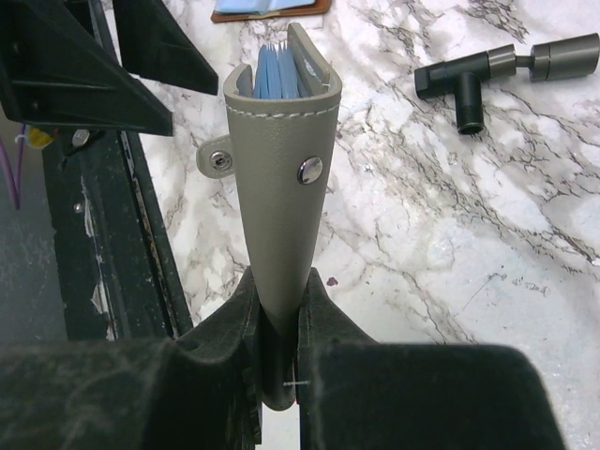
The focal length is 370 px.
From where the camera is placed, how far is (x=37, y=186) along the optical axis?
1.627 ft

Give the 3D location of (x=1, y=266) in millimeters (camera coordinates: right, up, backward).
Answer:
(-398, -51, -479)

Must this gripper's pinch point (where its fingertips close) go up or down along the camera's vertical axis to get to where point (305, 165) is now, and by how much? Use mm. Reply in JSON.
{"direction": "up", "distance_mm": 33}

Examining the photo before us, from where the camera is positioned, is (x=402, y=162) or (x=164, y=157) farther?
(x=164, y=157)

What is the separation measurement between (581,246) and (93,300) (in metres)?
0.454

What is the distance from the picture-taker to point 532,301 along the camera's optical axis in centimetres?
25.2

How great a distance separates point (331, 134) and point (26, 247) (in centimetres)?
53.7

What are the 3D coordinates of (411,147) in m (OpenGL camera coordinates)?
(0.093, 0.069, -0.316)

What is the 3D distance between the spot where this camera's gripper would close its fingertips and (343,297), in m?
0.163

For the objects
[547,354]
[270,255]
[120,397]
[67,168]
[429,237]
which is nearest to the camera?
[120,397]

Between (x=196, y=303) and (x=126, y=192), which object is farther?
(x=126, y=192)

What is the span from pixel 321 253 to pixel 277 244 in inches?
9.16

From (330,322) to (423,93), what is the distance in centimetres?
27.7

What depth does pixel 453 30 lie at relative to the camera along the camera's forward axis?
0.331 meters

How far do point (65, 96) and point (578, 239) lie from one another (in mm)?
338

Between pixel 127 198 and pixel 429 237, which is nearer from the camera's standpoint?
pixel 429 237

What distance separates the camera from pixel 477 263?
0.891ft

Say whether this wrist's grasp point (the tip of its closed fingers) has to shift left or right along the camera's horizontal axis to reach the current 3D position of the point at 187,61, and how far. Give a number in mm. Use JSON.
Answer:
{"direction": "left", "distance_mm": 78}

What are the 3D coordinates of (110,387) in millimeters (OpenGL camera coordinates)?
(-17, -14, -31)

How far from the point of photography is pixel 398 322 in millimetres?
281

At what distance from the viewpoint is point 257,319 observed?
9.4 centimetres

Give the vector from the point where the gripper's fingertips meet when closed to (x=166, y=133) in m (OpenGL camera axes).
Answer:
(-0.074, 0.075, -0.066)

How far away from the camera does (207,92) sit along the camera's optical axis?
10.91 inches

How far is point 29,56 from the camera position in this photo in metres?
0.191

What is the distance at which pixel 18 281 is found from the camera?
0.459m

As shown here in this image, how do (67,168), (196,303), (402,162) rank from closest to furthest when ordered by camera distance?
(402,162), (196,303), (67,168)

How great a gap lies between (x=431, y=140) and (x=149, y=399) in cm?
31.5
